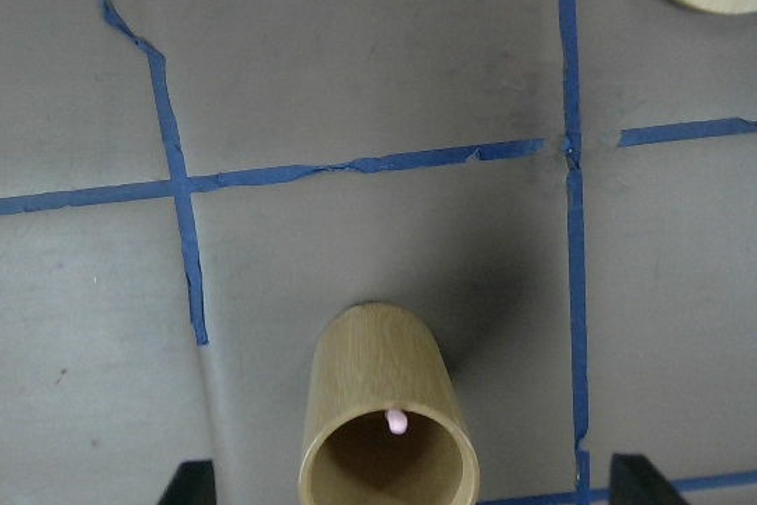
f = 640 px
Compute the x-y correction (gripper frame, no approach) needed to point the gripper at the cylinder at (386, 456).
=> 0.2 centimeters to the right; 8.7 centimeters down
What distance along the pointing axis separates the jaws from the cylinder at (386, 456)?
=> about 20.6 centimeters
